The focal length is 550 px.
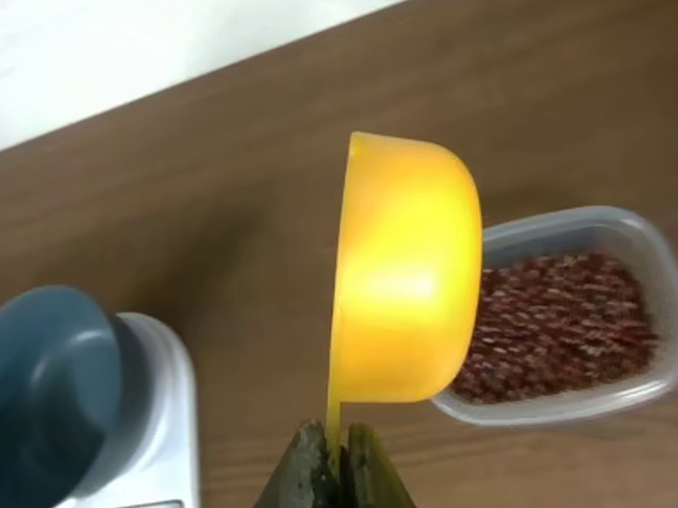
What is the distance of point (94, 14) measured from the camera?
510 millimetres

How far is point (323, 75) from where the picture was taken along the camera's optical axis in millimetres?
542

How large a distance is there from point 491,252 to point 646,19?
259 mm

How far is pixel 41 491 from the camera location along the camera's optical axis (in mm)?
417

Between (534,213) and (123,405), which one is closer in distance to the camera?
(123,405)

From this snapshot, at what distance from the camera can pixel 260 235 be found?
503mm

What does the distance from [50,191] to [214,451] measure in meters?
0.363

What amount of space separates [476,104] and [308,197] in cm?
16.8

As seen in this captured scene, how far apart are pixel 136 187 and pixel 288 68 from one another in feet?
0.654

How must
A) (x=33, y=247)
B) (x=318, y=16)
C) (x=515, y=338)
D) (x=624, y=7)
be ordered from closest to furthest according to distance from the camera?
(x=515, y=338)
(x=624, y=7)
(x=318, y=16)
(x=33, y=247)

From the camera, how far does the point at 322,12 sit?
540 millimetres

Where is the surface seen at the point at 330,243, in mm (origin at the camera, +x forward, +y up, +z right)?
(475, 9, -7)

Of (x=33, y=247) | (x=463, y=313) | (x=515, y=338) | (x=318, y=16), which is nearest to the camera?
(x=463, y=313)

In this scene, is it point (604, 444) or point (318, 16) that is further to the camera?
point (318, 16)

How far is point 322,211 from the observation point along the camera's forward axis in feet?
1.606

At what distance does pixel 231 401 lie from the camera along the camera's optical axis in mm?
456

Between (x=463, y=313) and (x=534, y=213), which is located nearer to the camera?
(x=463, y=313)

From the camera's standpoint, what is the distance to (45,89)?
58.9cm

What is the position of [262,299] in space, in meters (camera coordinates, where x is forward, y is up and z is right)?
(0.480, -0.040, -0.066)

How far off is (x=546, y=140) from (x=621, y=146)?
55 mm

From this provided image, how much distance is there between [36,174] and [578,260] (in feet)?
1.915

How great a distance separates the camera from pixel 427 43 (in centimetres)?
51.4

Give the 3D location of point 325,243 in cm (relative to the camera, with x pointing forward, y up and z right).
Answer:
(47.7, 0.9, -1.2)
